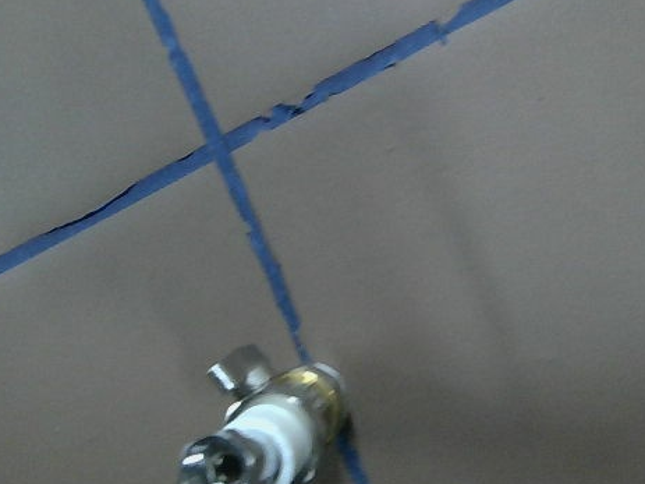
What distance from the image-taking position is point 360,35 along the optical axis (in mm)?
323

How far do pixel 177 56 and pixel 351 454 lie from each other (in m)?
0.23

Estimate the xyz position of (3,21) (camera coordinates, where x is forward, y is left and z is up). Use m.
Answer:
(0.370, 0.183, 0.126)

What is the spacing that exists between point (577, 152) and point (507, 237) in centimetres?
5.0

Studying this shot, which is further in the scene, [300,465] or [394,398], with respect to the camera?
[394,398]

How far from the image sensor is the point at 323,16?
327mm

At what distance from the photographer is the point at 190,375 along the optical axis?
34.9 centimetres

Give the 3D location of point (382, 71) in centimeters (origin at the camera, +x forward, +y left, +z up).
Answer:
(32.1, -3.0, 8.4)

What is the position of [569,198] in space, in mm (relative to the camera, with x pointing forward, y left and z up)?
(303, -115, 20)

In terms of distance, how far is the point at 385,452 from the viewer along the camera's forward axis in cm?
32.6

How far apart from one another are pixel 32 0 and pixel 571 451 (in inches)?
14.67

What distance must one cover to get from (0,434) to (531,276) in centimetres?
31.4

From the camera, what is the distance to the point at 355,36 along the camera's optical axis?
0.32 metres

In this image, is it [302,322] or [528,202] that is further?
[302,322]

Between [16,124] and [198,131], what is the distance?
11.3cm

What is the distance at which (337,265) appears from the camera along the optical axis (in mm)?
329

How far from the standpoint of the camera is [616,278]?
0.30 m

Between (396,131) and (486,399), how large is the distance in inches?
5.46

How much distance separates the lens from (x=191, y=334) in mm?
348

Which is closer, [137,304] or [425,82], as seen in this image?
[425,82]

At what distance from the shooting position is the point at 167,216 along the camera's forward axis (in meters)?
0.35

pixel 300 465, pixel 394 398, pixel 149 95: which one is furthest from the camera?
pixel 149 95

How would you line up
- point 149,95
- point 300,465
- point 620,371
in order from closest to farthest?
point 300,465
point 620,371
point 149,95
